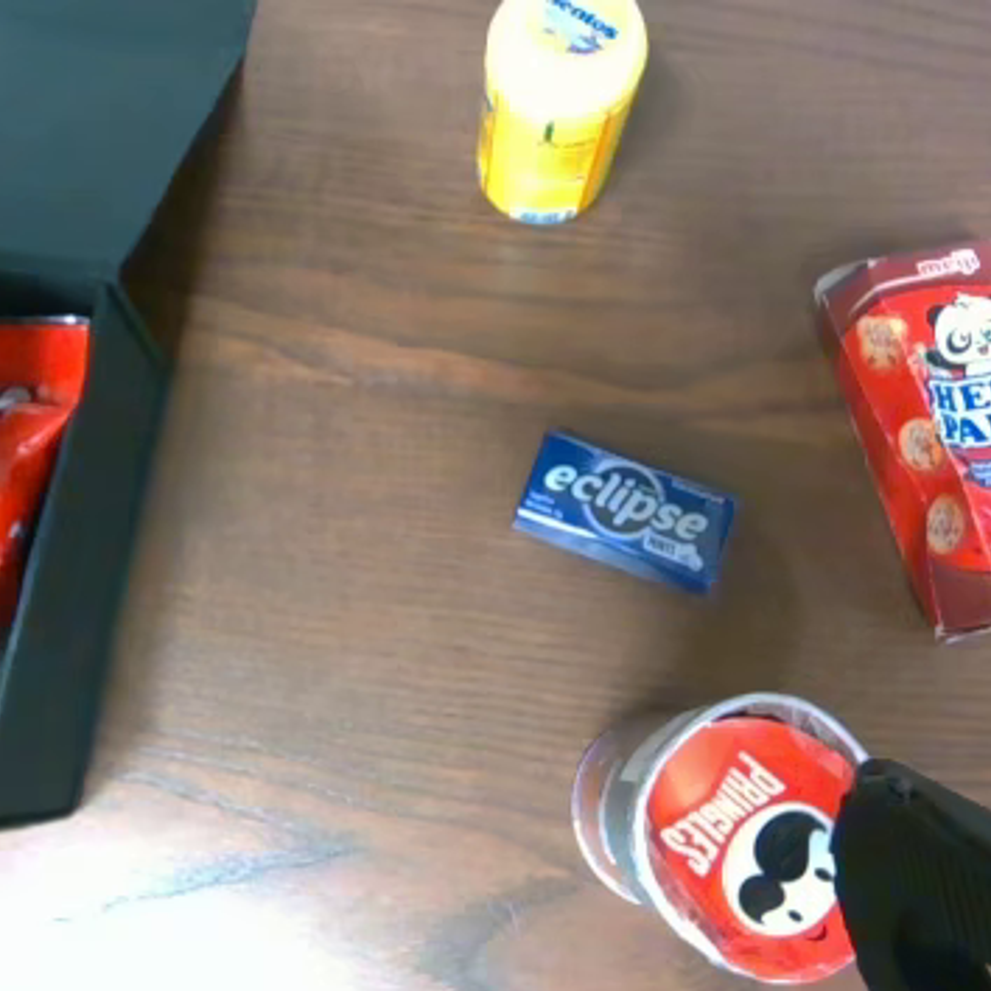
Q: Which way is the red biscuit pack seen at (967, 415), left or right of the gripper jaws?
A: right
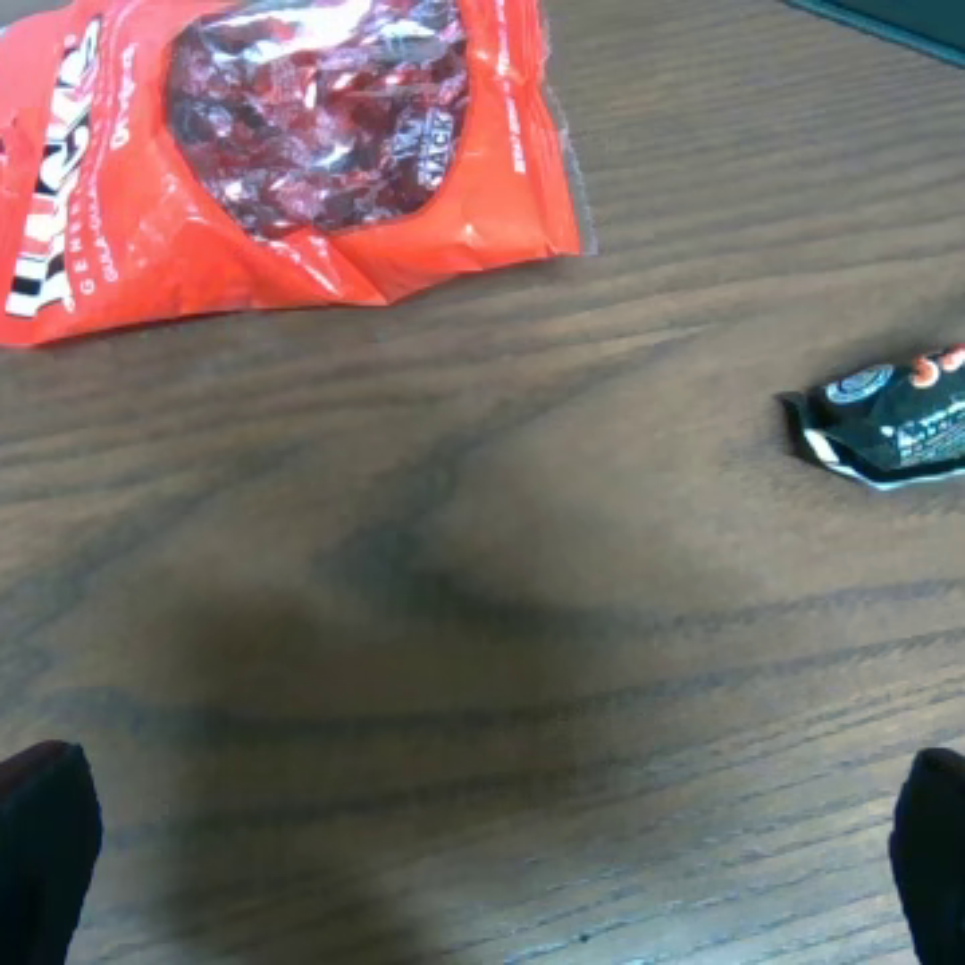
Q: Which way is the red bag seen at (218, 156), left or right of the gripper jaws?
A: left
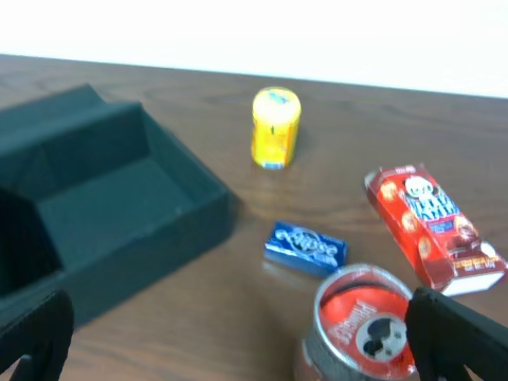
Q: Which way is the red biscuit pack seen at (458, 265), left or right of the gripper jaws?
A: right
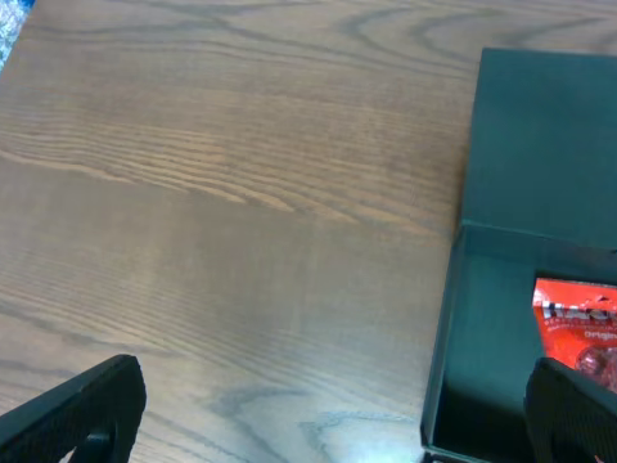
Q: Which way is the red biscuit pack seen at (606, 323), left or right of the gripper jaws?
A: right
